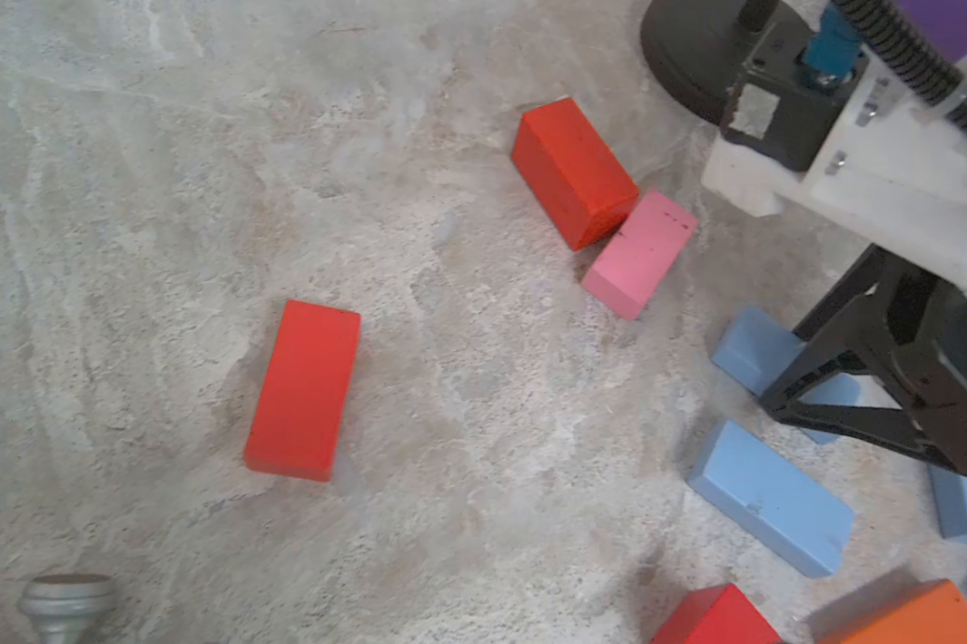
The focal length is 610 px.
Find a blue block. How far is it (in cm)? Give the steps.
Pixel: (756, 487)
Endpoints: (750, 534), (799, 469)
Size in the image = √((799 − 750)² + (534 − 469)²) = 81 px
Real size ≈ 3.1 cm
Distance = focal length × real size / size in the image = 610 × 3.1 / 81 = 23.3 cm
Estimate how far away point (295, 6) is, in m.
0.32
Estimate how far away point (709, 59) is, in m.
0.34
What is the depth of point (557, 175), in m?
0.27
